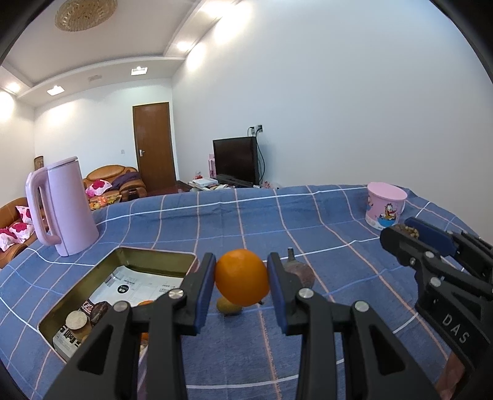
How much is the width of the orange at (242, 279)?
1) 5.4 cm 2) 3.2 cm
2)

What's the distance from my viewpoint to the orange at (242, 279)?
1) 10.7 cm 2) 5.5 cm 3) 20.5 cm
1)

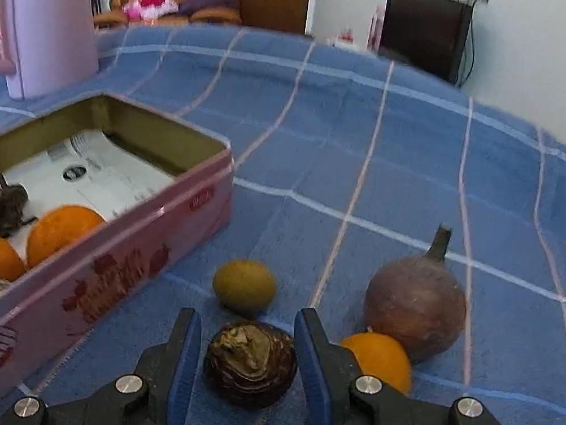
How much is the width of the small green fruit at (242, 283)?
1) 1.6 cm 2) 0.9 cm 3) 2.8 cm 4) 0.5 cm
3)

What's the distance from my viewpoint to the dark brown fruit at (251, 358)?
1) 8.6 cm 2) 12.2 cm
2)

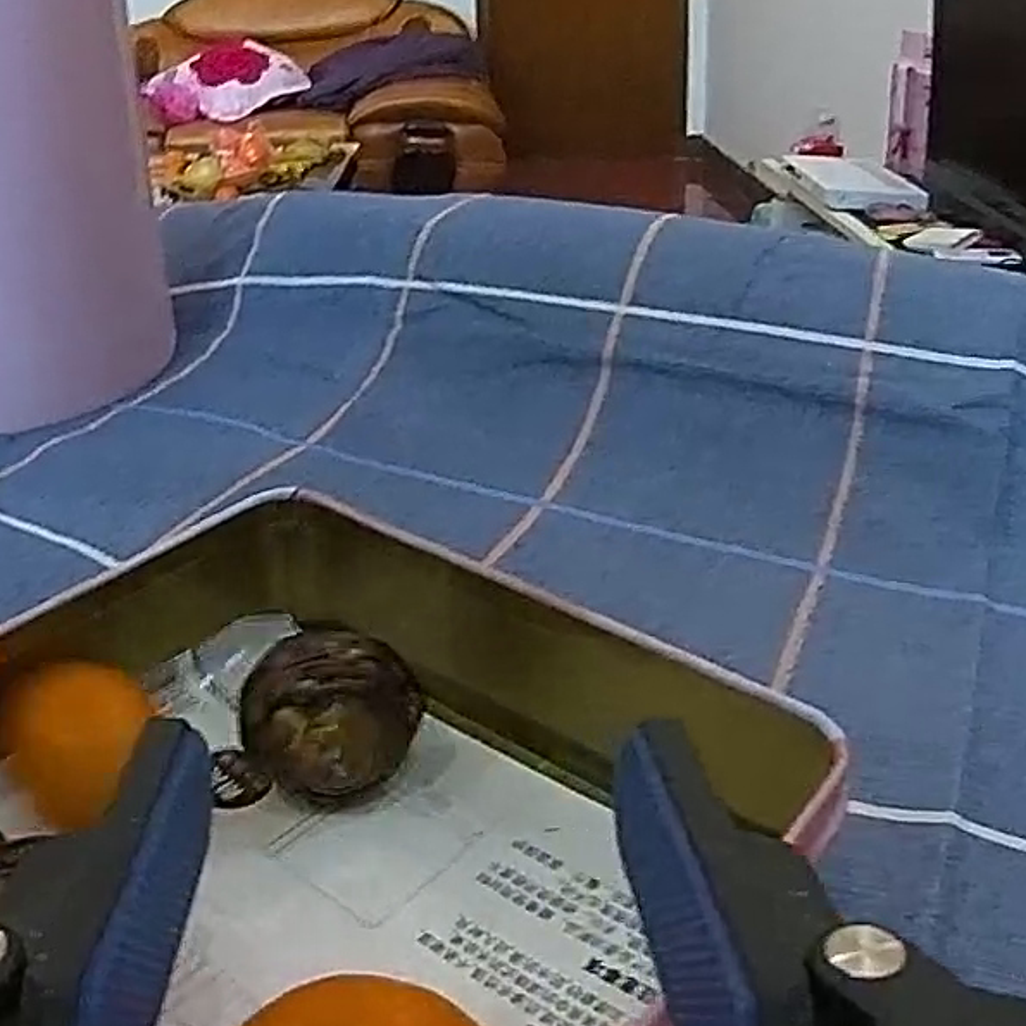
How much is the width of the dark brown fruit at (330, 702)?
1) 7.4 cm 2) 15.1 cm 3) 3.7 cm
3)

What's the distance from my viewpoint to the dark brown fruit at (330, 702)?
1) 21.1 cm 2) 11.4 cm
1)

